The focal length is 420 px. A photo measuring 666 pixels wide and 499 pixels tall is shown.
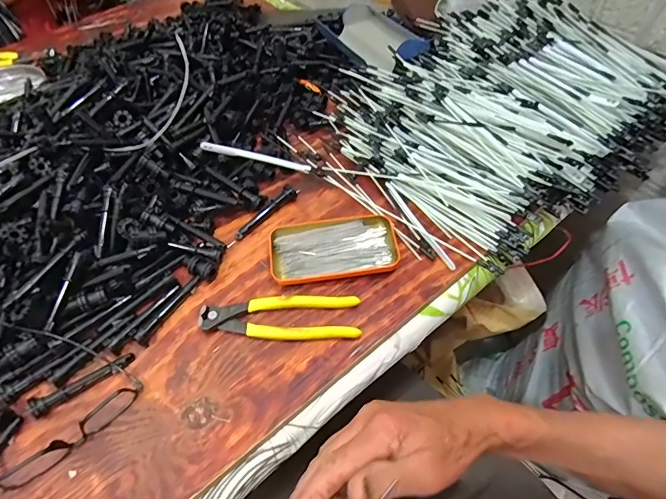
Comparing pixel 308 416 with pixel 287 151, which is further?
pixel 287 151

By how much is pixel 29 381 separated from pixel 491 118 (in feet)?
1.919

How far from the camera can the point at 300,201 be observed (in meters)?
0.551

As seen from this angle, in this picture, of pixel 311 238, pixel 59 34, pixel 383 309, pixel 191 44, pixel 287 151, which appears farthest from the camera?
pixel 59 34

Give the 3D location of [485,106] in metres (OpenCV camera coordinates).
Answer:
(0.195, -0.184, 0.537)

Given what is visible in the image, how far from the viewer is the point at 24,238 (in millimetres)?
463

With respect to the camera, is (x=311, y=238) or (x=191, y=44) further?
(x=191, y=44)

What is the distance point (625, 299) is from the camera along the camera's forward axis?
599 mm

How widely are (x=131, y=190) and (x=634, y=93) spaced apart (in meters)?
0.651

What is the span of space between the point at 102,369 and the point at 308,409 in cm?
21.8

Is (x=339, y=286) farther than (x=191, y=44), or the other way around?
(x=191, y=44)

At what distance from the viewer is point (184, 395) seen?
1.334 feet

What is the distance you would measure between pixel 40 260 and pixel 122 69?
33.0cm

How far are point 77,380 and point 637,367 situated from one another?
664 mm

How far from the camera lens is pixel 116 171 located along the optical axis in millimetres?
532

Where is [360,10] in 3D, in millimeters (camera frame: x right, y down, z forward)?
(47, -412, 723)

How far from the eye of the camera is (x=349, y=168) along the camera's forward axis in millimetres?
569

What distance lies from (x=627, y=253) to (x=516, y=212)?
0.819 ft

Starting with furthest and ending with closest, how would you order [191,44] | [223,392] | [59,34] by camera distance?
[59,34] > [191,44] > [223,392]

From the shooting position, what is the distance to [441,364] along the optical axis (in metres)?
0.924

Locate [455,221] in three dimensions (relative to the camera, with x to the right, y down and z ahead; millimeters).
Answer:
(147, -33, 506)

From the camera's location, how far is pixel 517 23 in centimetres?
61.9

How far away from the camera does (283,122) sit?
0.636 metres
